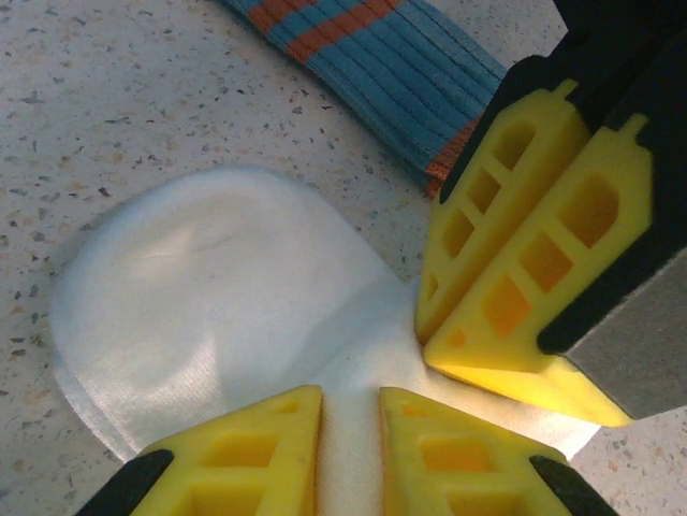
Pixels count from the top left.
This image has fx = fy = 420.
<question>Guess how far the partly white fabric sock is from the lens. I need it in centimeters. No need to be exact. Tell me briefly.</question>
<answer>Close to 10cm.</answer>
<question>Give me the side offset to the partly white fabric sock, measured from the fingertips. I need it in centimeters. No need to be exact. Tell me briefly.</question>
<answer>My estimate is 3cm left.</answer>
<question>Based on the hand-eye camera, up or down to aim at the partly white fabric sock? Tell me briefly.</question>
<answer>Move up in the image.</answer>
